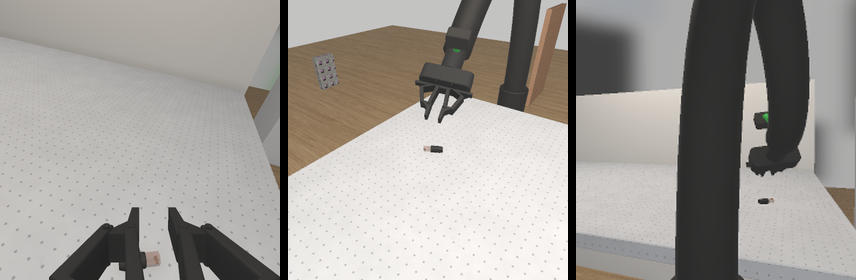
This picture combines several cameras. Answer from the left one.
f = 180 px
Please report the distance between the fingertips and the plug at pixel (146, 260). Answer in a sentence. Measured at the fingertips, my distance to the plug at pixel (146, 260) is 0.071 meters.
